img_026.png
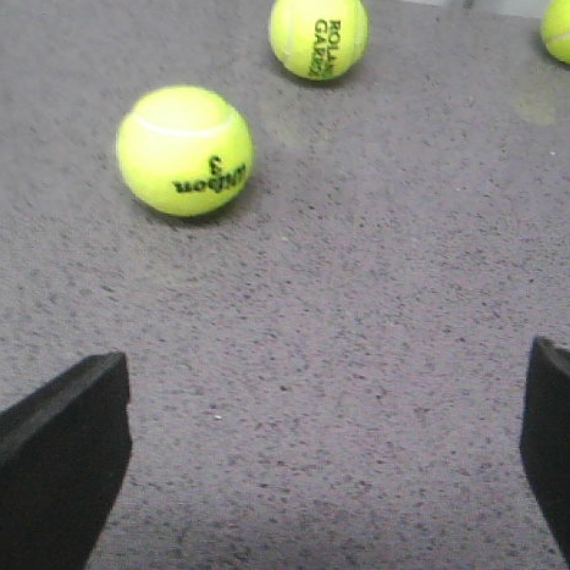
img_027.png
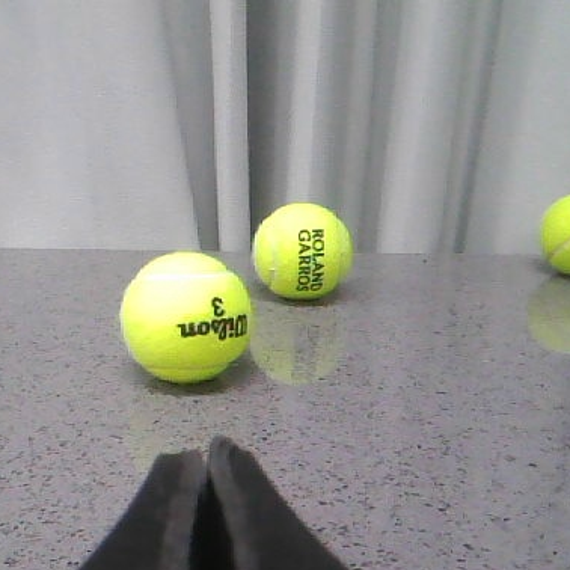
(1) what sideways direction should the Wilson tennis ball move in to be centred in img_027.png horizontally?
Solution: right
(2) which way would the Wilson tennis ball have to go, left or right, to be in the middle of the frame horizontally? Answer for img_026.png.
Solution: right
